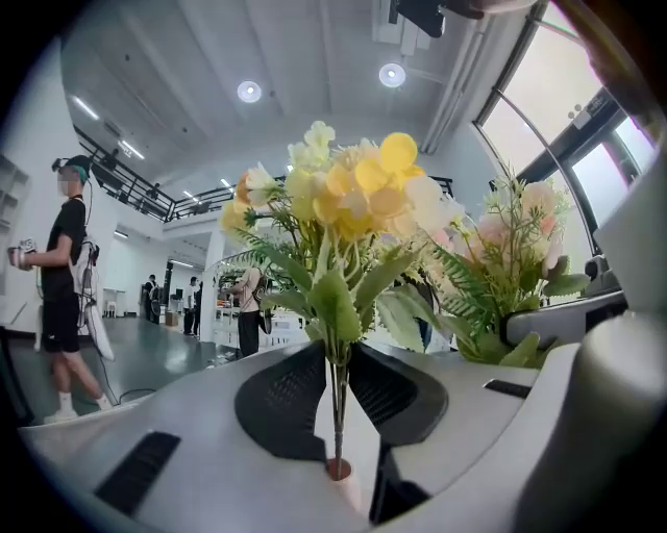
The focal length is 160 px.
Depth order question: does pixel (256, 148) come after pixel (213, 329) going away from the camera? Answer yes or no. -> yes
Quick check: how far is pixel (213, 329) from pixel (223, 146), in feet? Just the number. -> 15.9
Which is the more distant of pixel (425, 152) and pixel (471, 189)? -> pixel (425, 152)
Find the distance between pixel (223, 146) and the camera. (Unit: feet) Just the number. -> 11.0
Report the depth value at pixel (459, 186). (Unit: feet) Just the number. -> 8.3
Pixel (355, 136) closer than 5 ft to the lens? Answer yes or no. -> no
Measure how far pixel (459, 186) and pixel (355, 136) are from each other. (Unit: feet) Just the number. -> 8.6
